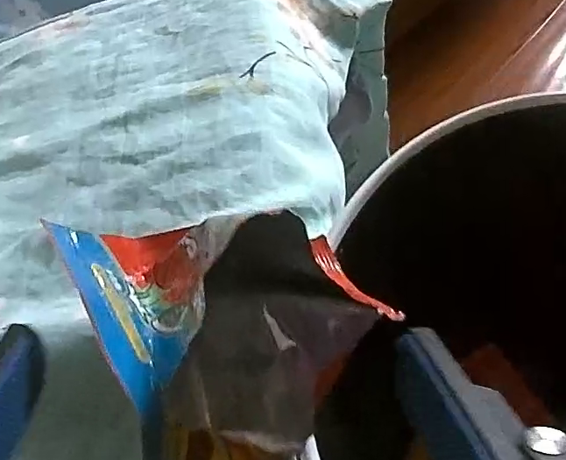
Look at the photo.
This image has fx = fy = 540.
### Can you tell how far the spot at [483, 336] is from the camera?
~272 millimeters

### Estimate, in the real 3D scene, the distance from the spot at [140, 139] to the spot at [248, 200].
~63 millimeters

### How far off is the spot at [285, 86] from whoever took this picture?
~219 millimeters

